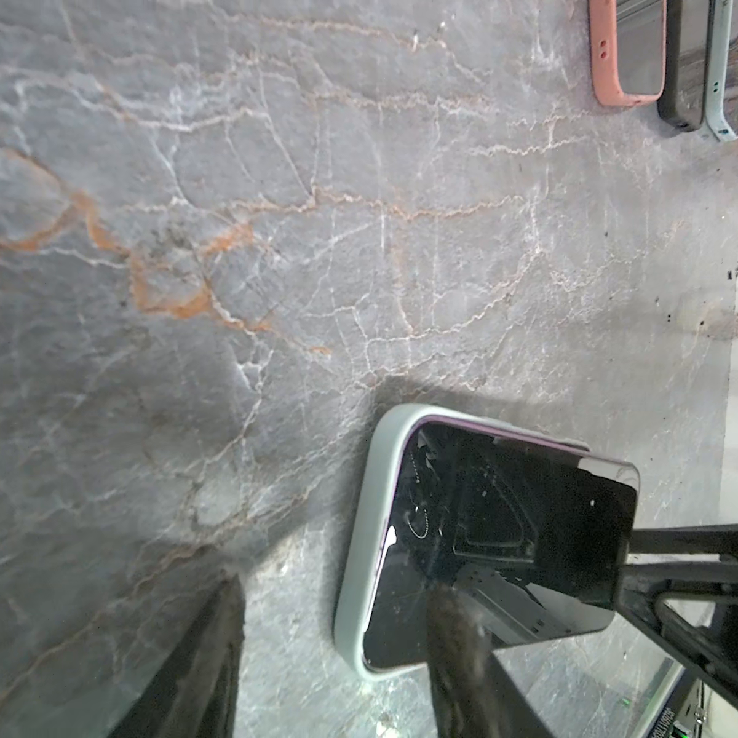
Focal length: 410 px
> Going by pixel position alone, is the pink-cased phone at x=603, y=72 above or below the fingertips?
Above.
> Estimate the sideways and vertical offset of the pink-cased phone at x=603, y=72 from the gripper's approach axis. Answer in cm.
Right 13.3 cm; up 11.6 cm.
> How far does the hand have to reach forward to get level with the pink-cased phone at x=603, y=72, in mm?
172 mm.
